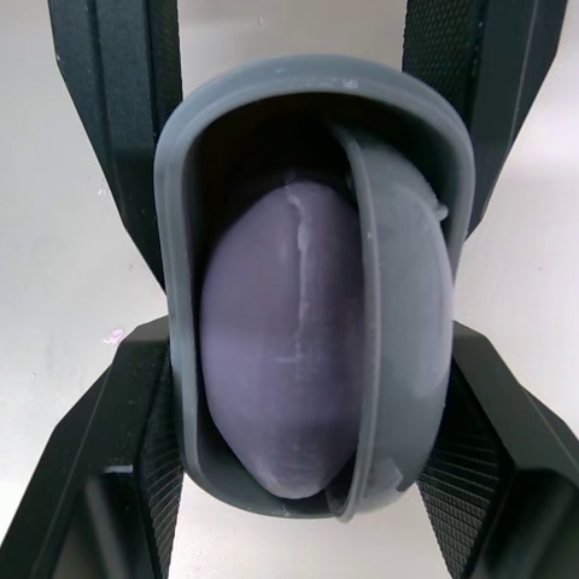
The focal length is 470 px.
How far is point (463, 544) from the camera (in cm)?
6.5
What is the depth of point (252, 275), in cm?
5.7
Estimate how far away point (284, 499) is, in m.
0.069
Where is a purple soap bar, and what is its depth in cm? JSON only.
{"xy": [281, 310], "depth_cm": 5.5}
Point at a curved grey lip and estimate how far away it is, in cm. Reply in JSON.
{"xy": [192, 113], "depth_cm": 5.9}
